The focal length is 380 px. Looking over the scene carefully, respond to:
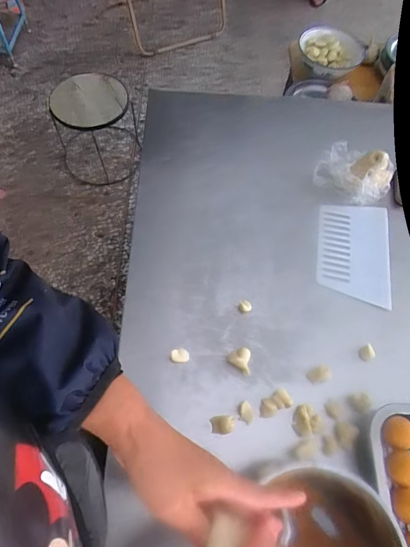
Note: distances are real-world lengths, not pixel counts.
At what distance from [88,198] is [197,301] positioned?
1291 millimetres

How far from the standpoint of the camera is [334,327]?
1.833ft

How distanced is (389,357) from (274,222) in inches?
10.71

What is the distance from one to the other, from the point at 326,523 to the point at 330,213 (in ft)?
1.483

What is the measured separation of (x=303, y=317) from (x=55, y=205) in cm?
138.1

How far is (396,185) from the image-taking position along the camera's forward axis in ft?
2.166

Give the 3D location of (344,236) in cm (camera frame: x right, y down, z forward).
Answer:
(23.1, -6.1, 62.8)

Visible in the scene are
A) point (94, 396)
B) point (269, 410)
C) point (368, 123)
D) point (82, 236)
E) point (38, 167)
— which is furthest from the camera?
point (38, 167)

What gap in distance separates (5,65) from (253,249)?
230.1 cm

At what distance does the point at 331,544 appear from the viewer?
1.394 ft

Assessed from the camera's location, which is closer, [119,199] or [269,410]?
[269,410]

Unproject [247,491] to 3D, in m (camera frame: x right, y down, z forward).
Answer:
(0.032, 0.161, 0.280)

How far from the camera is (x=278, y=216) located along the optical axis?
647 mm

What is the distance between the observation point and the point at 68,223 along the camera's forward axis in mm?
1574

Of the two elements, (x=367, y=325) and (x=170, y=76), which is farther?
(x=170, y=76)

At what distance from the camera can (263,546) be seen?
0.267 metres

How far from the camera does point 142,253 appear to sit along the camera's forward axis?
0.579 meters

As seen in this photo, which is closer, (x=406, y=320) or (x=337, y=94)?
(x=406, y=320)

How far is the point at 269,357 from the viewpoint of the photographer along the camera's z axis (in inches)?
20.77

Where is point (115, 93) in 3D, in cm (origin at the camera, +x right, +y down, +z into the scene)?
(-38.9, -78.2, 164.2)

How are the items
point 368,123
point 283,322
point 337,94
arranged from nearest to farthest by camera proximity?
point 283,322
point 368,123
point 337,94

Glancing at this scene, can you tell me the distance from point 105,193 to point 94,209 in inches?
3.99

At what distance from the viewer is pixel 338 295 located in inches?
23.02
